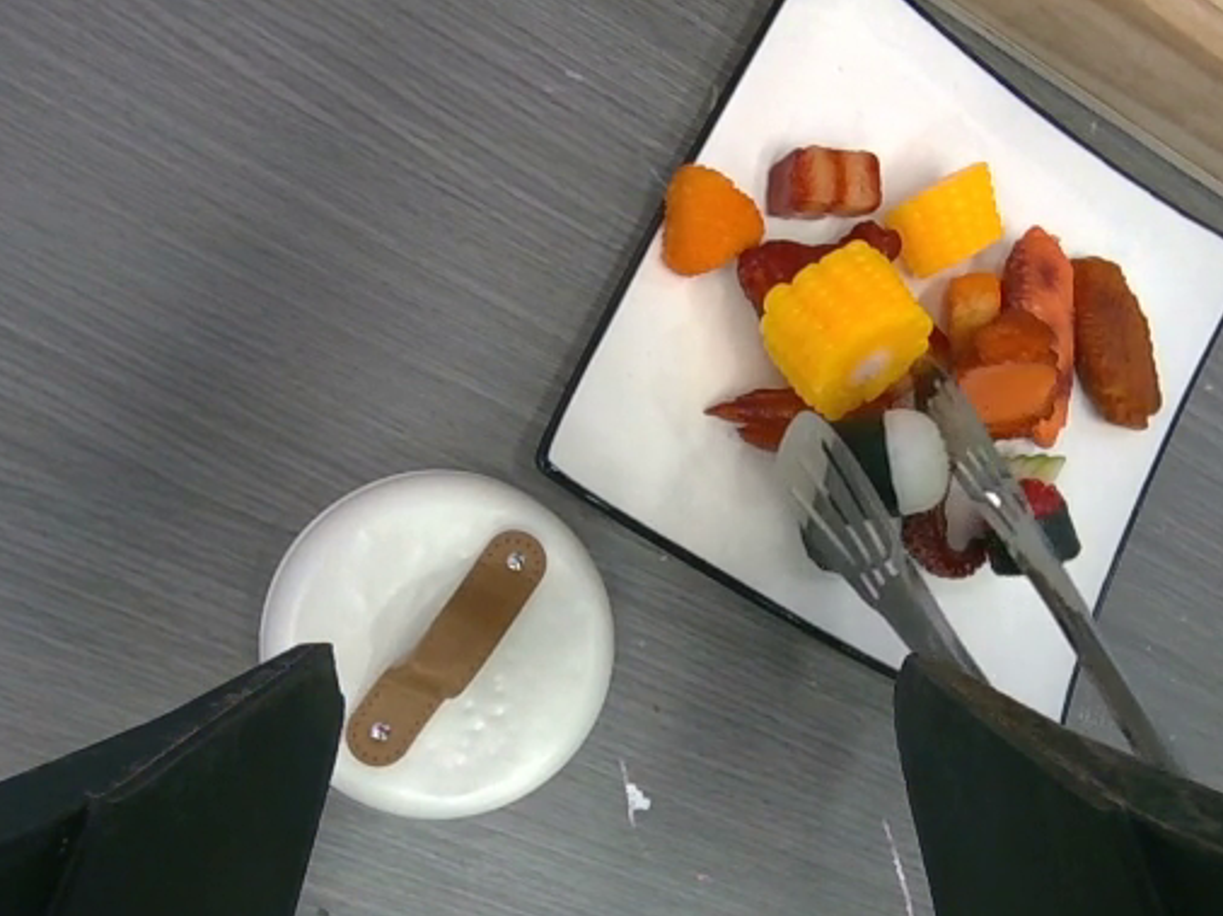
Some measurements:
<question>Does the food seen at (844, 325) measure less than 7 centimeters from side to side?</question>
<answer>Yes.</answer>
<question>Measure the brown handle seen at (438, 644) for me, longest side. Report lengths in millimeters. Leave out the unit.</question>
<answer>83</answer>
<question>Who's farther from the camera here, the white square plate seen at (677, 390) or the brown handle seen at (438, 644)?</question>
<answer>white square plate</answer>
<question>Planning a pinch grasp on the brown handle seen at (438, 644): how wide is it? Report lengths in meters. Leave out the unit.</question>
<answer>0.018</answer>
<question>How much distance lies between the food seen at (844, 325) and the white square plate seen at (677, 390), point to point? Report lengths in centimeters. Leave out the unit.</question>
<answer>5.9</answer>
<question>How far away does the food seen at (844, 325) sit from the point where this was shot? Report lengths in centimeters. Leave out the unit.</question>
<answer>27.9</answer>
